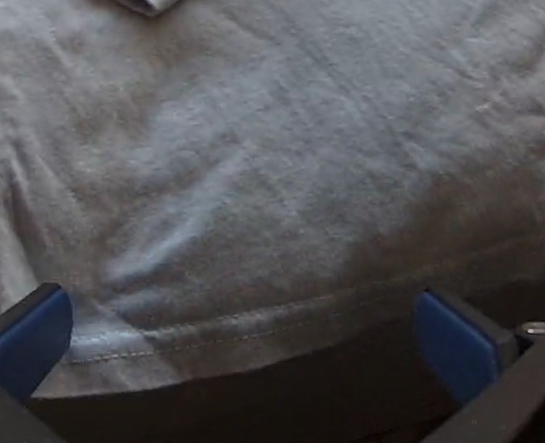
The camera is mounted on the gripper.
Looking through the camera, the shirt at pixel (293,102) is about 19 cm away.
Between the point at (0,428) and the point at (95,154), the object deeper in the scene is the point at (95,154).
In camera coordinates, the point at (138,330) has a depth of 16 cm.
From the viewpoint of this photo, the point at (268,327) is 17 cm away.
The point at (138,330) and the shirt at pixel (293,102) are 8 cm apart.
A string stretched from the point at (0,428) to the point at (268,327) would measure 11 cm.
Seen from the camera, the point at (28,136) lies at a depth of 17 cm.
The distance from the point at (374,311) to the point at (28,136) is 11 cm.
